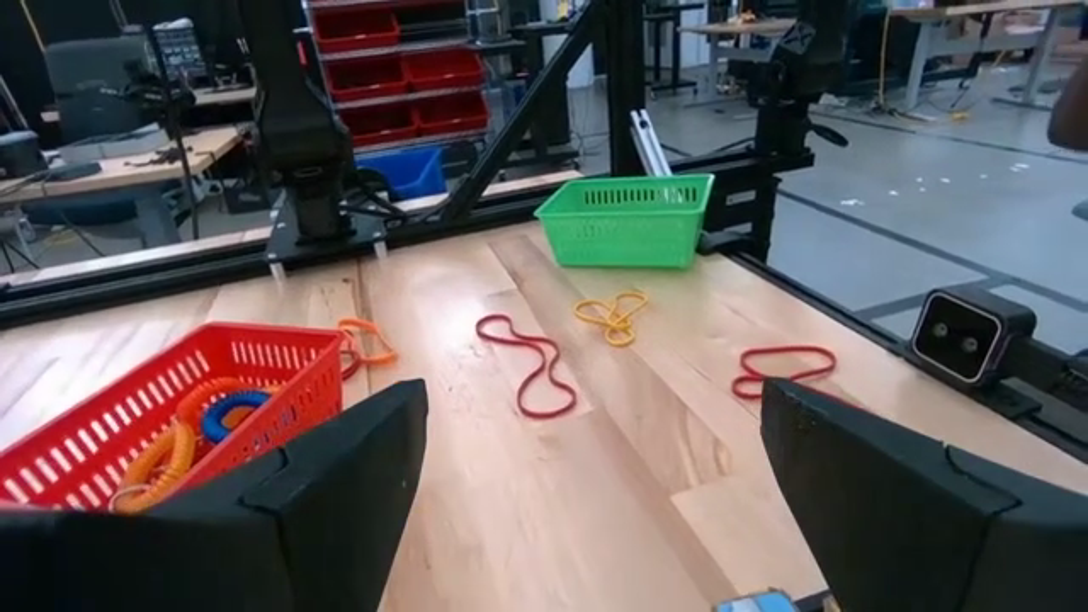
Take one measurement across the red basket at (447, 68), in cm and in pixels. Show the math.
Real span ≈ 47.3 cm
Edge pixels: (406, 73), (481, 65)
Apparent span = sqrt((481 - 406)^2 + (73 - 65)^2) = 75 px
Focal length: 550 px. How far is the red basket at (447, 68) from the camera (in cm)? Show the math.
Distance from the camera = focal length * real span / apparent span = 550 * 47.3 / 75 = 346.9 cm
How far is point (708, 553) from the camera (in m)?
0.24
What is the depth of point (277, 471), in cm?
6.8
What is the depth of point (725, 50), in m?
4.37
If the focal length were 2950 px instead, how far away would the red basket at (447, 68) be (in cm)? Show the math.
Distance from the camera = focal length * real span / apparent span = 2950 * 47.3 / 75 = 1860.5 cm
